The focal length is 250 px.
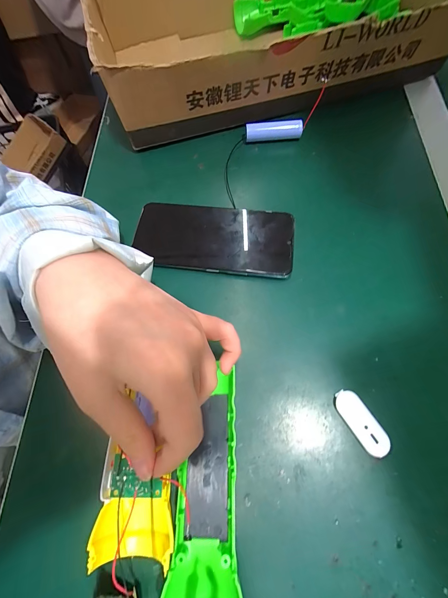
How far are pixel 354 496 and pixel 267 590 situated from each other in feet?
0.28

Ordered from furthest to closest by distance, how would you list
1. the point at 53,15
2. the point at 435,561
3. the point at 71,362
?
the point at 53,15
the point at 435,561
the point at 71,362

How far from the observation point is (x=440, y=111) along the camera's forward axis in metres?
0.33

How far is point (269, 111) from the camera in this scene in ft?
0.99

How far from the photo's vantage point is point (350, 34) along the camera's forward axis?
25.1cm

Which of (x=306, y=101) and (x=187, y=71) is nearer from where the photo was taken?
(x=187, y=71)

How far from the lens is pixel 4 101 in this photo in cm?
107.6

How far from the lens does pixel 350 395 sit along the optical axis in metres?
0.20

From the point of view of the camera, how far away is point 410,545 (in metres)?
0.17

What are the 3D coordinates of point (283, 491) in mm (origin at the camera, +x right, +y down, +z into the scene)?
(44, 142, 184)

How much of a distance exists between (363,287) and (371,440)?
0.430 feet

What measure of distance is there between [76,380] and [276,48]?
0.33m

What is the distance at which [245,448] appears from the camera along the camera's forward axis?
19.3 centimetres

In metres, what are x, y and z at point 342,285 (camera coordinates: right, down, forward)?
(0.114, -0.013, 0.239)

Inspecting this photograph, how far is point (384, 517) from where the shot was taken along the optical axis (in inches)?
6.89

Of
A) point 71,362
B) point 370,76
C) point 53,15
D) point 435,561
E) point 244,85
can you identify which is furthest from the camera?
point 53,15

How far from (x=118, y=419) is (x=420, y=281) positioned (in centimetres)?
27.8

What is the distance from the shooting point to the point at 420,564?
166mm

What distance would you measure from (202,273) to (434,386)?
0.22 m

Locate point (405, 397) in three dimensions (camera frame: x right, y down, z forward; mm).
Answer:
(147, 80, 202)

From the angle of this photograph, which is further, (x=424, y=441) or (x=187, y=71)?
(x=187, y=71)

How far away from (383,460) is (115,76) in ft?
1.29
